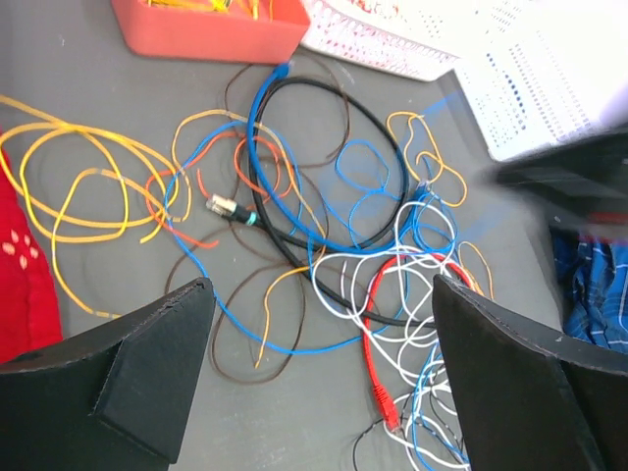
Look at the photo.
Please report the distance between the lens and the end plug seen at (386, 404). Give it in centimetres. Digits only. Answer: 34.0
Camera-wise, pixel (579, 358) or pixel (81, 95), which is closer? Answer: pixel (579, 358)
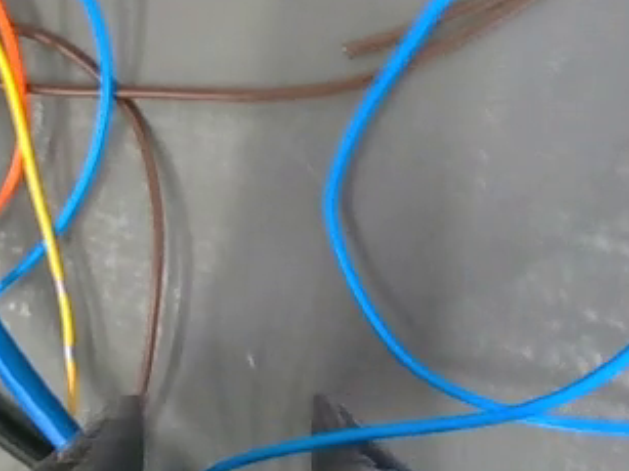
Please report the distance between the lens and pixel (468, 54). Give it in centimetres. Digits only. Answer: 13.8
